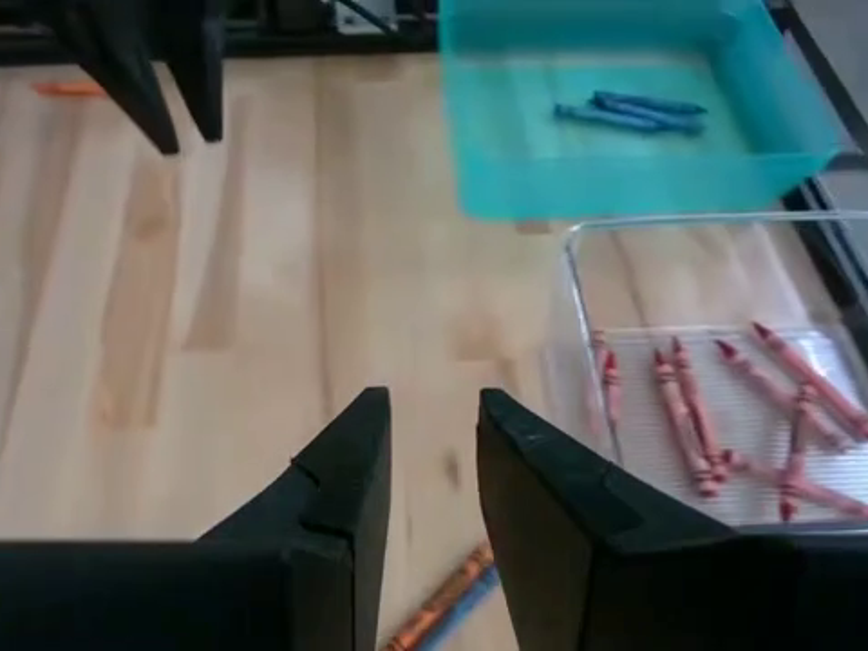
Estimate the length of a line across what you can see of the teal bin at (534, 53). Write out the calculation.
Physical size ~ 25.8 cm
Opposite edges: (447, 110), (827, 110)
Size in pixels = 827 - 447 = 380 px
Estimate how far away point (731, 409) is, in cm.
35.6
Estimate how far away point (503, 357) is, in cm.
37.3
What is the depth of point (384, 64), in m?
0.508
